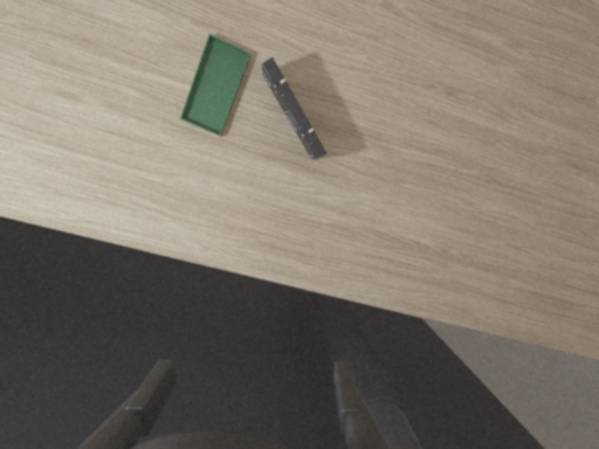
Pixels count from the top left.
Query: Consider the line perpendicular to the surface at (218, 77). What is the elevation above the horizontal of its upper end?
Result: Around 90 deg
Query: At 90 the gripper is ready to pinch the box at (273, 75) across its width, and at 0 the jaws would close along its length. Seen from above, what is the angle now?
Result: Around 59 deg
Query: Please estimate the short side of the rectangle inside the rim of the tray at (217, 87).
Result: Around 5 cm
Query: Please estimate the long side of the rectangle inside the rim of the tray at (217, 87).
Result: Around 10 cm
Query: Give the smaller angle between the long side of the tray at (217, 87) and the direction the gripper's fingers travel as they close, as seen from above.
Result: Around 67 deg
